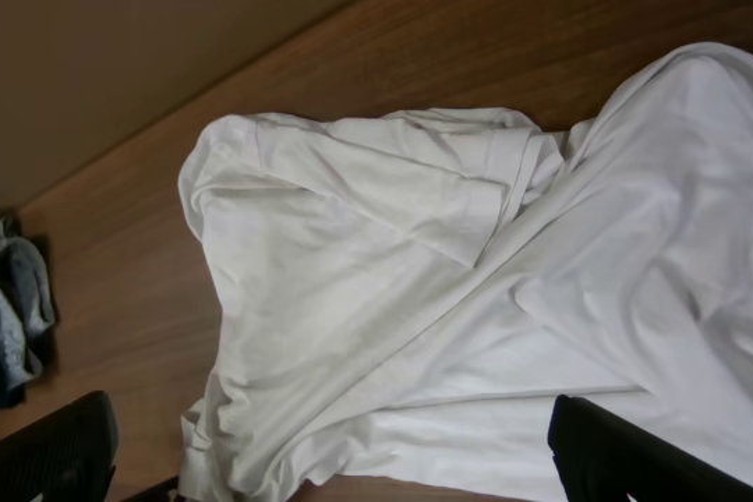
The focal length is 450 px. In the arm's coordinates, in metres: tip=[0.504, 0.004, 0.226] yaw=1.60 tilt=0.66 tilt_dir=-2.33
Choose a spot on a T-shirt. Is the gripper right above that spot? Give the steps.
T-shirt: at (431, 280)
Going straight down, the gripper lands at: (512, 311)
Gap right in the image ≈ -0.055 m
Gap up in the image ≈ 0.020 m
Image right, in the arm's axes = (cos(yaw), sin(yaw)) = (cos(1.60), sin(1.60)) = (-0.029, 1.000)
Image up, in the arm's axes = (-sin(yaw), cos(yaw)) = (-1.000, -0.029)
Move = gap right × image right + gap up × image up = -0.055 × (-0.029, 1.000) + 0.020 × (-1.000, -0.029) = (-0.018, -0.056) m
New position = tip + move = (0.504, 0.004) + (-0.018, -0.056) = (0.486, -0.052) m
Distance to move = √((-0.018)² + (-0.056)²) = 0.059 m
Lined up (within 0.02 m)? 0.059 ≥ 0.02, so no
